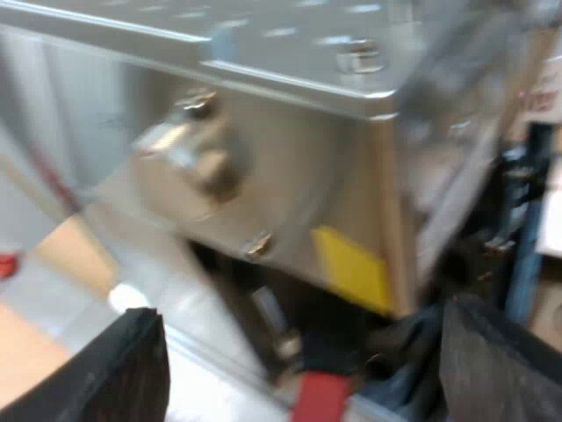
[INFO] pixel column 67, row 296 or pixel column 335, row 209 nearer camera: pixel column 335, row 209
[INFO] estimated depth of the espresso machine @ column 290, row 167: 0.17 m
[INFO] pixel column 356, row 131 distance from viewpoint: 0.14 m
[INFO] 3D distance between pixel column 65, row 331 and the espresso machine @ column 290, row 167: 0.34 m
